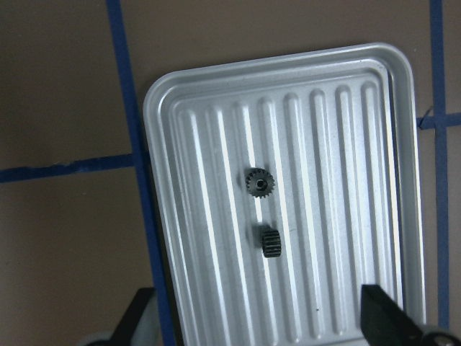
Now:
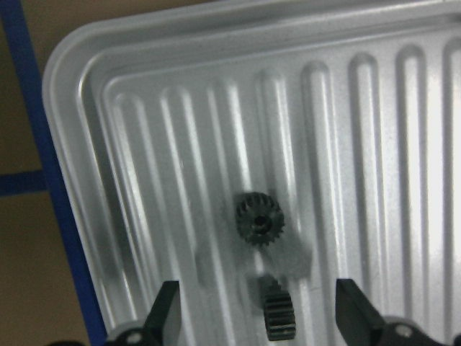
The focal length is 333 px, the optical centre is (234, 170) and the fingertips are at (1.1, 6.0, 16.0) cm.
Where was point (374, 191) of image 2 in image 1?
[326, 167]
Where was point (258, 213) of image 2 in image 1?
[260, 177]
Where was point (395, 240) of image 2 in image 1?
[340, 198]
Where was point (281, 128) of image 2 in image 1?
[272, 130]
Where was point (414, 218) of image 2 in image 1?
[350, 184]
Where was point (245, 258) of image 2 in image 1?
[250, 209]
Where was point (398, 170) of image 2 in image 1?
[339, 155]
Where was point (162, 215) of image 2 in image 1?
[202, 181]
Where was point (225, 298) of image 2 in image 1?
[237, 235]
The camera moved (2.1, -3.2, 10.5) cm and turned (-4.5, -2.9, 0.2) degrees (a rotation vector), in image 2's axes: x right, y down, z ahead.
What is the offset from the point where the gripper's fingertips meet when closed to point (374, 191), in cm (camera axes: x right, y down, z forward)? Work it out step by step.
In image 1: (326, 167)
Lens distortion: small
With the camera's turn undone = (326, 167) rotated by (4.5, 2.9, -0.2) degrees = (345, 140)
Disparity in y = 140 - 191 = -51 px
Pixels from centre = 140 - 170 = -30 px
Depth = (focal length × move down - pixels from centre × move ahead) / disparity = (333 × (-3.2) - (-30) × 10.5) / (-51) = (-1065.6 - (-315)) / (-51) = -750.6 / (-51) = 14.7 cm
Right of the camera = (x - centre x) × depth / focal length = (374 - 234) × 14.7 / 333 = 6.2 cm
Down from the camera = (y - centre y) × depth / focal length = (191 - 170) × 14.7 / 333 = 0.9 cm
From the fingertips = (right, down, depth) - fingertips = (6.2, 0.9, 14.7) - (1.1, 6.0, 16.0) = (5.1, -5.1, -1.3) cm
Between the fingers? no
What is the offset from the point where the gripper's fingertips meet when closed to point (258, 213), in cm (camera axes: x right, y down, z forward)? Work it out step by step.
In image 1: (260, 177)
Lens distortion: small
With the camera's turn undone = (260, 177) rotated by (4.5, 2.9, -0.2) degrees = (277, 151)
Disparity in y = 151 - 213 = -62 px
Pixels from centre = 151 - 170 = -19 px
Depth = (focal length × move down - pixels from centre × move ahead) / disparity = (333 × (-3.2) - (-19) × 10.5) / (-62) = (-1065.6 - (-199.5)) / (-62) = -866.1 / (-62) = 14.0 cm
Right of the camera = (x - centre x) × depth / focal length = (258 - 234) × 14.0 / 333 = 1.0 cm
Down from the camera = (y - centre y) × depth / focal length = (213 - 170) × 14.0 / 333 = 1.8 cm
From the fingertips = (right, down, depth) - fingertips = (1.0, 1.8, 14.0) - (1.1, 6.0, 16.0) = (-0.1, -4.2, -2.0) cm
Between the fingers? no
